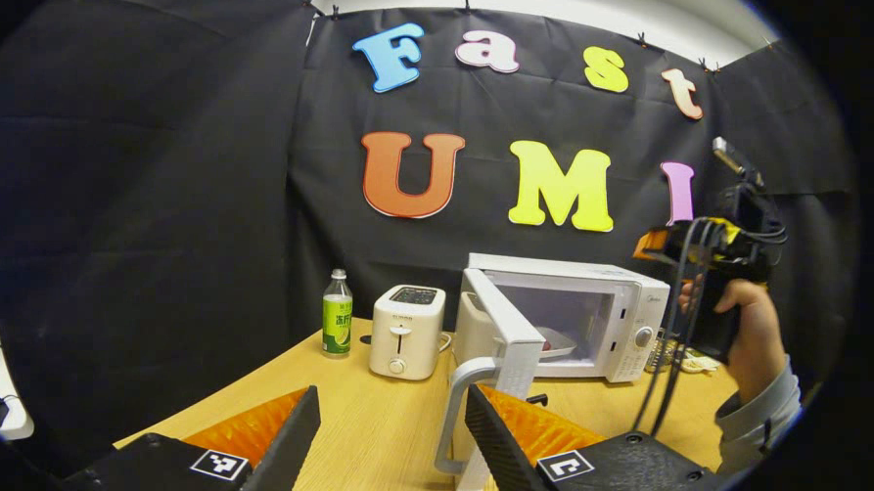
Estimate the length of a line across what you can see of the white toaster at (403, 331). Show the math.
Actual size ~ 11.8 cm
Edges: (372, 329), (440, 335)
Apparent size = sqrt((440 - 372)**2 + (335 - 329)**2) = 68 px
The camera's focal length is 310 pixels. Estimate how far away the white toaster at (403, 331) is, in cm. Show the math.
Distance = focal length * actual size / apparent size = 310 * 11.8 / 68 = 53.8 cm
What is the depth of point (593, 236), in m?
0.82
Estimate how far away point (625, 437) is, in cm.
6.5
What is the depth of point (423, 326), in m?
0.51
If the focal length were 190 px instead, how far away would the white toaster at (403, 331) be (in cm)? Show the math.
Distance = focal length * actual size / apparent size = 190 * 11.8 / 68 = 33.0 cm
